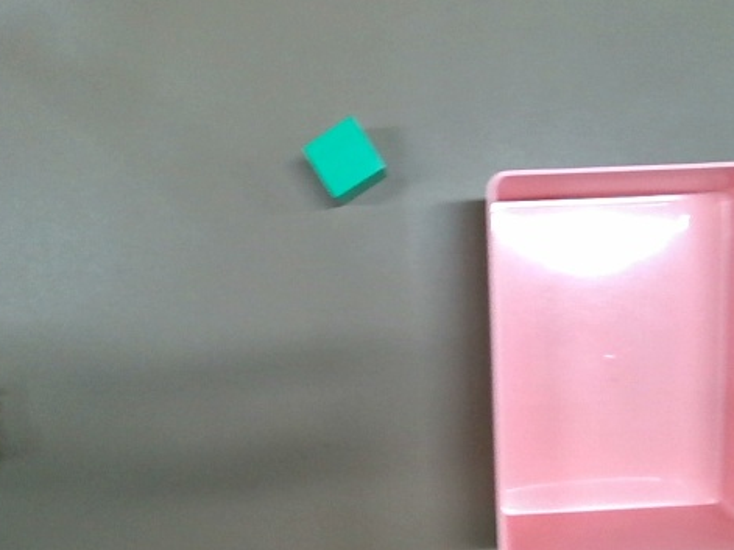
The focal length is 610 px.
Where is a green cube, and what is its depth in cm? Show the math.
Location: (343, 156)
Edge pixels: (326, 131), (364, 188)
Size in pixels = √((364 − 326)² + (188 − 131)²) = 69 px
Real size ≈ 5.3 cm
Distance = focal length × real size ÷ size in pixels = 610 × 5.3 ÷ 69 = 46.9 cm
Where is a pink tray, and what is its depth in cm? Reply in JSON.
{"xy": [649, 284], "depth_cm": 55.6}
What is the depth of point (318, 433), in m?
0.57
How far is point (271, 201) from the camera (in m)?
0.54
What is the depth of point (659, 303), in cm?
55.9
